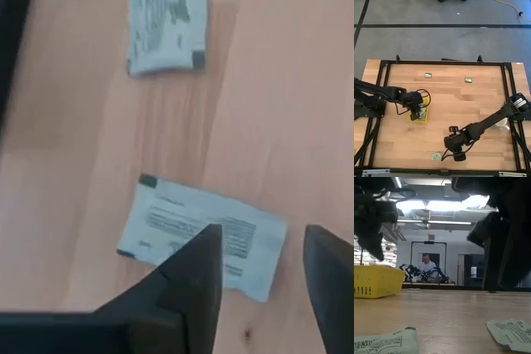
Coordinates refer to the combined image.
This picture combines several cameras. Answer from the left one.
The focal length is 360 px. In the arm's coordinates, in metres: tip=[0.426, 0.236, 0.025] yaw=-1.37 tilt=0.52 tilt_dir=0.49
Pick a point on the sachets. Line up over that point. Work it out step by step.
Sachets: at (180, 218)
Spot straight below the gripper: (267, 248)
Offset right in the picture ≈ -0.033 m
Offset up in the picture ≈ 0.011 m
Picture right, in the arm's axes = (cos(yaw), sin(yaw)) = (cos(-1.37), sin(-1.37)) = (0.199, -0.980)
Picture up, in the arm's axes = (-sin(yaw), cos(yaw)) = (0.980, 0.199)
Move = offset right · picture right + offset up · picture up = -0.033 · (0.199, -0.980) + 0.011 · (0.980, 0.199) = (0.004, 0.035) m
New position = tip + move = (0.426, 0.236) + (0.004, 0.035) = (0.430, 0.271) m
Distance to move = √(0.004² + 0.035²) = 0.035 m
Lined up to begin with (within 0.02 m)? 0.035 ≥ 0.02, so no
